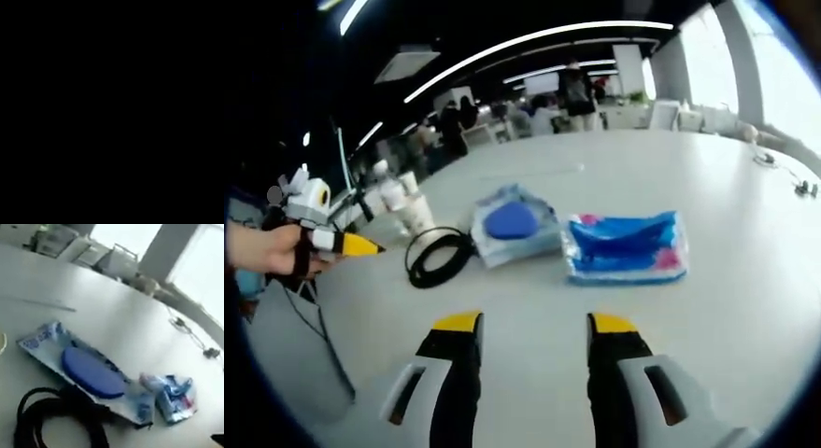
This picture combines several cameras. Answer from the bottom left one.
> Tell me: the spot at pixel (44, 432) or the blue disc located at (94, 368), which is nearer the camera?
the spot at pixel (44, 432)
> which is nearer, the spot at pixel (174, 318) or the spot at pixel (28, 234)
the spot at pixel (174, 318)
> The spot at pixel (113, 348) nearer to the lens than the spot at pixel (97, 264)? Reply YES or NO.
YES
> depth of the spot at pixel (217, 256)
roughly 2.29m
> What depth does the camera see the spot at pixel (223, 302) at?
roughly 2.22m
